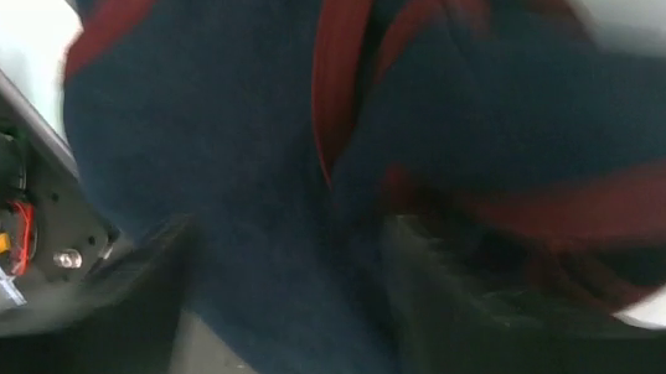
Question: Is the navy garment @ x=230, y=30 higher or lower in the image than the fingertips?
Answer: Higher.

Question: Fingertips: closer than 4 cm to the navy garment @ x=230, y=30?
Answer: No.

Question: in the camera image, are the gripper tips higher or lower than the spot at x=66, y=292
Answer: Higher.

